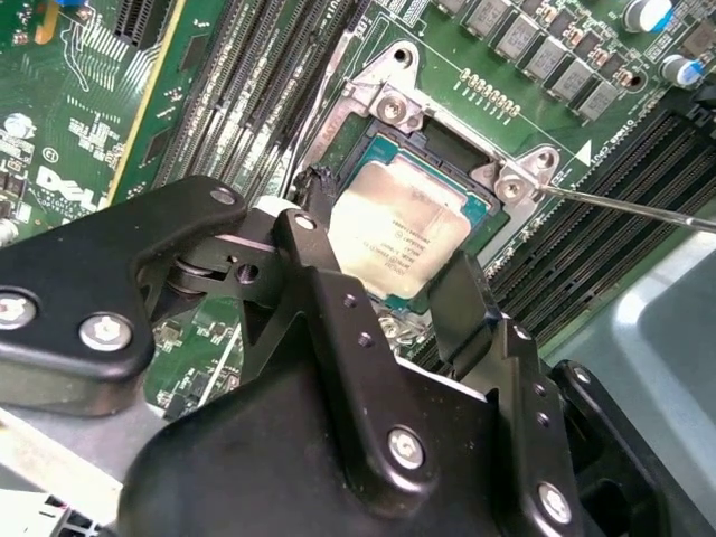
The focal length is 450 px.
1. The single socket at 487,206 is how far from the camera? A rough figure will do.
about 15 centimeters
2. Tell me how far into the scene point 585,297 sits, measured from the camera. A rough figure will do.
about 17 centimeters
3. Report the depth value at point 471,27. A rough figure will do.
about 12 centimeters
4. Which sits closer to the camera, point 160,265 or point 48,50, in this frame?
point 160,265
